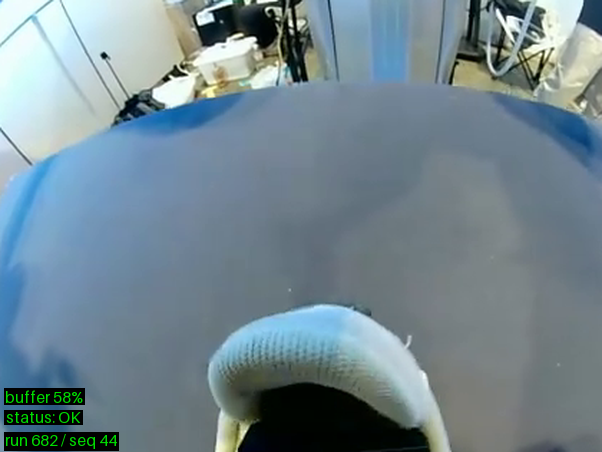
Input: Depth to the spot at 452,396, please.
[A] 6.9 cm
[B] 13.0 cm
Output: B
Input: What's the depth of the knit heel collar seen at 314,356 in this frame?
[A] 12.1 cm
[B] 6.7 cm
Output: B
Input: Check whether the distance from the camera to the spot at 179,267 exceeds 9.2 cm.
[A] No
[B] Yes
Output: B
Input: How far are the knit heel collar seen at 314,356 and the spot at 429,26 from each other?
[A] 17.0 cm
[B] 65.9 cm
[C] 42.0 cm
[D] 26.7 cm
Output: B
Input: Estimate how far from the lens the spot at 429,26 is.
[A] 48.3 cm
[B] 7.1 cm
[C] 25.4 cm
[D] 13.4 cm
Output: A
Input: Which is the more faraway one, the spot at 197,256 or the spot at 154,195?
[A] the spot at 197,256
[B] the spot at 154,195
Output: B
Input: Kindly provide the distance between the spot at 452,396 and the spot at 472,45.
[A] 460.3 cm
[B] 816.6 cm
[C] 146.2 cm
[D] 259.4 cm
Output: D
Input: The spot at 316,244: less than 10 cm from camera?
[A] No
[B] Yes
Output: A
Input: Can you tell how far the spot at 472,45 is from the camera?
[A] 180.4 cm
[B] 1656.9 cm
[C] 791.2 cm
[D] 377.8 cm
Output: A
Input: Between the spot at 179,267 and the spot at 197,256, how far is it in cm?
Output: 1.6 cm
